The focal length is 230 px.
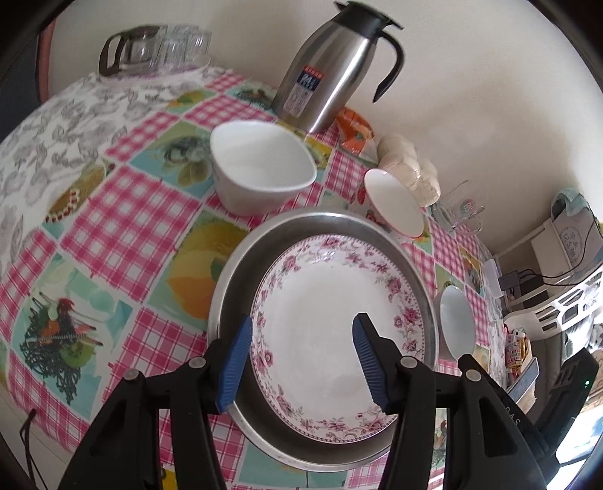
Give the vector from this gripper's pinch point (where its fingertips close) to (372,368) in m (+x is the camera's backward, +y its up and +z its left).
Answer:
(0.047, -0.010, -0.029)

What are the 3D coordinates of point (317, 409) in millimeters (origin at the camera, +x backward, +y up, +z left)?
(-155, -119, -13)

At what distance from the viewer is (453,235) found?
1.584ft

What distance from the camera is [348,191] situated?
34.7 cm

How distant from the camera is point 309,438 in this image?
4.87 inches

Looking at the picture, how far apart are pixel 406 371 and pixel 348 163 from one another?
1.259ft

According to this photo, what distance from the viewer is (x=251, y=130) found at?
23.5 cm

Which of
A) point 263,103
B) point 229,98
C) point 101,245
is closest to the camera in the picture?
point 101,245

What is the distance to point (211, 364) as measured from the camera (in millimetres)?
74

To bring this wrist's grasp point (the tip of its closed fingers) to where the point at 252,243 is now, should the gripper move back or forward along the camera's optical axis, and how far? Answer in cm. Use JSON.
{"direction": "forward", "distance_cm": 3.4}

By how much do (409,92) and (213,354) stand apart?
0.584m

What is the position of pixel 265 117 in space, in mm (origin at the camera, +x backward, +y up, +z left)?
(-351, 252, 62)

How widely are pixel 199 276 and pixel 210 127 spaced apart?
0.750 feet

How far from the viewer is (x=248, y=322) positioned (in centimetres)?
10.8

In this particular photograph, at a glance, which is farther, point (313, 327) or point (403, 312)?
point (403, 312)

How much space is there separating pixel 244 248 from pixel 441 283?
36.6cm

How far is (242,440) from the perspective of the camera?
0.145 metres

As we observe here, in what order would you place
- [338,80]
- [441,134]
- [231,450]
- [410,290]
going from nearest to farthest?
[231,450], [410,290], [338,80], [441,134]

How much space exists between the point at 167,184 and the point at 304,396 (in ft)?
0.824

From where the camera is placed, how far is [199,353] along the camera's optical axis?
0.551 feet

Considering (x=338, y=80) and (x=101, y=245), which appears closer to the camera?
(x=101, y=245)

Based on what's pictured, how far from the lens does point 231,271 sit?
0.148 metres

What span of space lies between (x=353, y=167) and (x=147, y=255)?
35.3cm

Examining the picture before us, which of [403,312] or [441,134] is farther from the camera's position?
[441,134]

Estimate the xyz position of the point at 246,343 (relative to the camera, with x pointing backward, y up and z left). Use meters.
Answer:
(-0.100, -0.039, 0.025)

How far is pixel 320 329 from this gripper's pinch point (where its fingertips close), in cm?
7.4

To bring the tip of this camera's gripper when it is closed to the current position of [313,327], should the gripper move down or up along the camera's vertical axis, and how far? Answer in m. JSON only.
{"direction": "down", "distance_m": 0.025}
